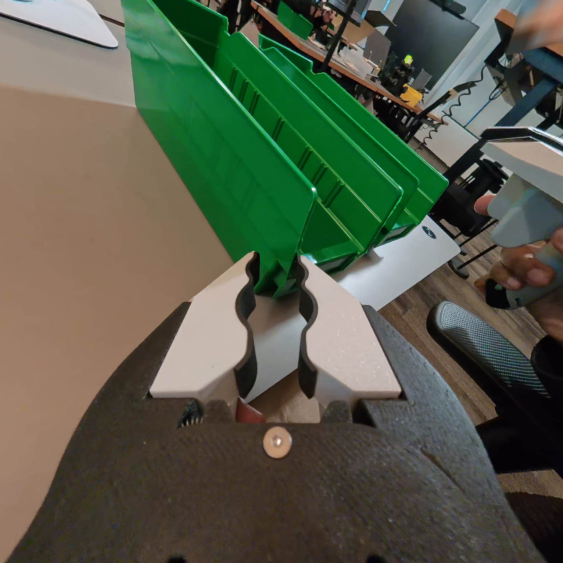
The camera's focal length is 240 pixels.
The actual distance between the spot at (550, 221) and the spot at (557, 308) is close to 3.8 in.
The spot at (550, 221) has a depth from the camera of 6.1 in.
Looking through the camera, the spot at (557, 308) is about 7.9 in away.
From the viewpoint of this photo, the spot at (460, 290) is 83.8 in away.
The z-distance from the camera to the spot at (142, 111) is 9.8 in.
The z-distance from the camera to the spot at (74, 266) is 5.6 in.
